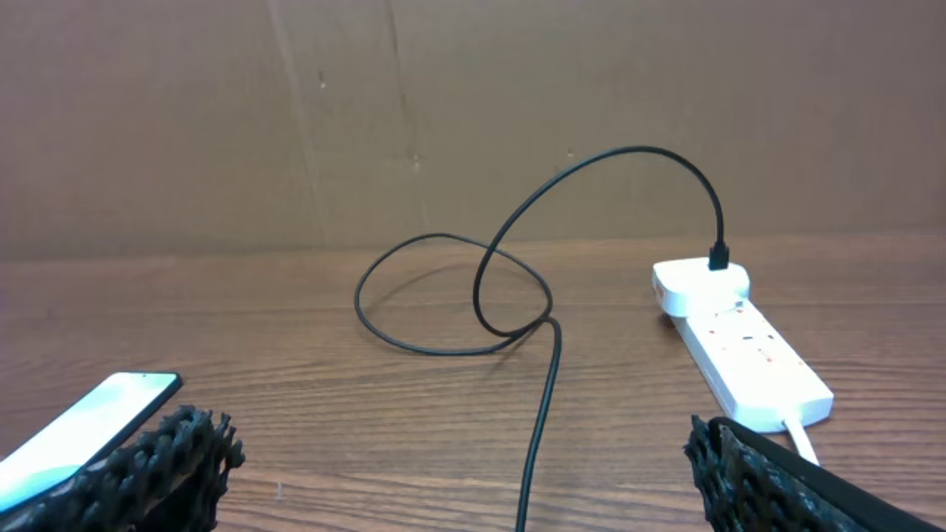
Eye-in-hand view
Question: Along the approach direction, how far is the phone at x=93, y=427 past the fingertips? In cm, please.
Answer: 21.2 centimeters or so.

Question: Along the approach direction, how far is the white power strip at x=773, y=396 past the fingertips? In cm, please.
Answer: 17.3 centimeters or so.

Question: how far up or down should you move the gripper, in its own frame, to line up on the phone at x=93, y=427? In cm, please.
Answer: Move the gripper 20.2 centimeters down.

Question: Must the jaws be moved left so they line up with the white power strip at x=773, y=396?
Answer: no

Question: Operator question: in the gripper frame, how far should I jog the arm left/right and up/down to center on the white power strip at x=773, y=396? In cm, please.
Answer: Shift 19.5 centimeters right and 13.4 centimeters down.

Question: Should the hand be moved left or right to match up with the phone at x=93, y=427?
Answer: Hmm, left.

